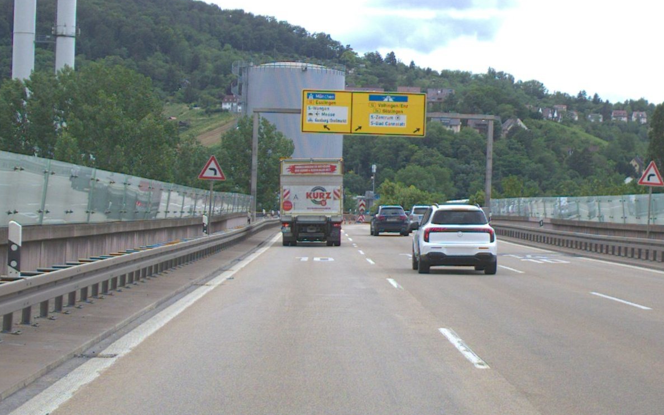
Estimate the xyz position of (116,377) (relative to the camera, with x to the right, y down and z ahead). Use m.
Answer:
(-1.94, 1.52, 17.26)

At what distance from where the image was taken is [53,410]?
1450 cm

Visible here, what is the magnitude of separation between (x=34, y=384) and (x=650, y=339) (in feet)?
32.7

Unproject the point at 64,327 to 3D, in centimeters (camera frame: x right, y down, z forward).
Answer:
(-316, 140, 2261)

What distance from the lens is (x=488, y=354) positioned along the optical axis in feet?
66.2

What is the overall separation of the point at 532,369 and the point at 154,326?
7.42 meters

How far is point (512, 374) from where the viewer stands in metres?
18.1

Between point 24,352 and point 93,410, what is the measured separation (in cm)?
442

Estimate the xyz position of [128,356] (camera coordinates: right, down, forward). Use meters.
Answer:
(-2.09, 1.52, 19.67)

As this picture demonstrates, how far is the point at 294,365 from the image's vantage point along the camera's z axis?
1888 centimetres

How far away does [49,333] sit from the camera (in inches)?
844

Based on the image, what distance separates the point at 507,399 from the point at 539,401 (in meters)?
0.28

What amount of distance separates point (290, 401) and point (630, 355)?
20.1ft

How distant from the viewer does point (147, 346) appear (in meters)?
21.3

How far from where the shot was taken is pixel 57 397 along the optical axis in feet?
50.7

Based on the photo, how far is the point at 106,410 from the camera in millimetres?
14464

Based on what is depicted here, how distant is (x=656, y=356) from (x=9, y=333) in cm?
681

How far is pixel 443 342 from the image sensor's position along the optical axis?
22.5 meters
